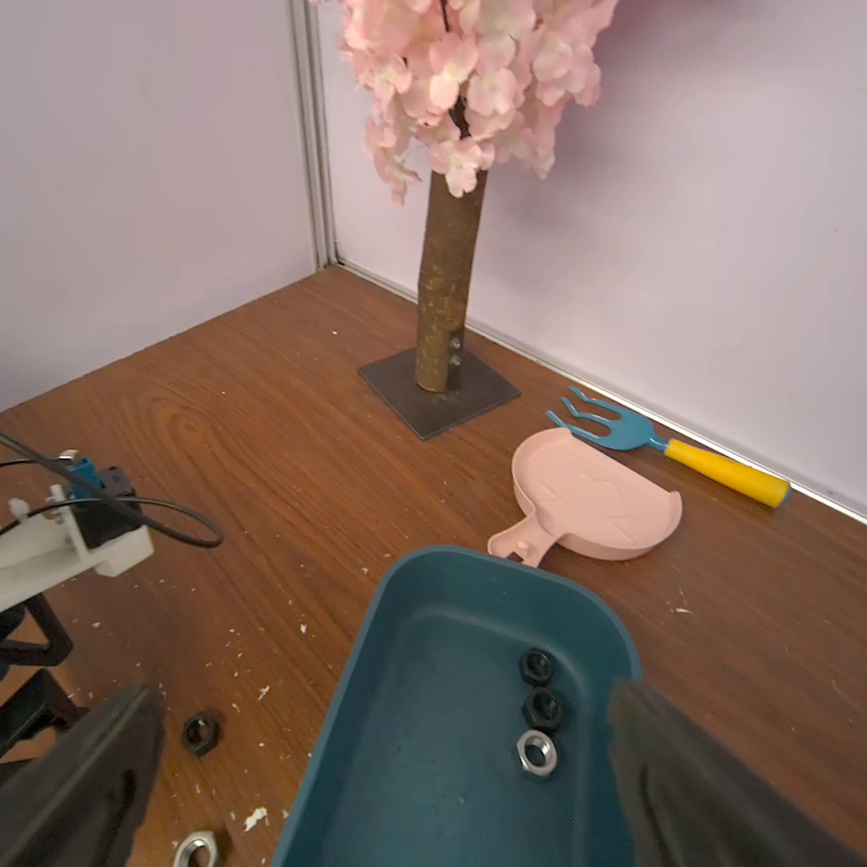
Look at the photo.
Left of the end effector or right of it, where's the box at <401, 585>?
right
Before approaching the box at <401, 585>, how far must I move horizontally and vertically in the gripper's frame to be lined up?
Right: 1.8 centimeters, then down: 15.9 centimeters.
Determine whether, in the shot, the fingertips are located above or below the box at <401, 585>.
Below.
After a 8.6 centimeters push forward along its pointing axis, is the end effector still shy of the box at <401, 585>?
Yep.
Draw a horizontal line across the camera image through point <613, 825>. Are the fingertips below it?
Nope.
